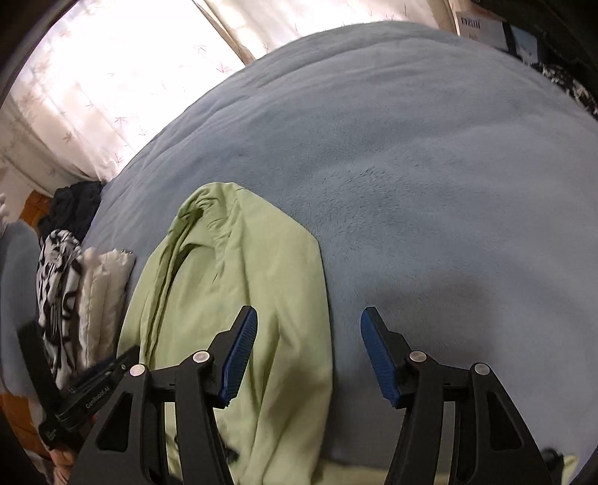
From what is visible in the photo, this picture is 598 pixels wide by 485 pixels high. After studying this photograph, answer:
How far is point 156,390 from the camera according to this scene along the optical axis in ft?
0.191

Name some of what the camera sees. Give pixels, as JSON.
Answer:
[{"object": "bright curtain", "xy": [112, 75]}]

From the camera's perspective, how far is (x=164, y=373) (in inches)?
2.61

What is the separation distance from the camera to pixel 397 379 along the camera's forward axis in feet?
0.216

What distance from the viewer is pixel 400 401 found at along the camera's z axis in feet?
0.197

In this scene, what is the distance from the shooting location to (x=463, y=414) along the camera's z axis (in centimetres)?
4.8

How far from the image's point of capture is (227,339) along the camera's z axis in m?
0.087
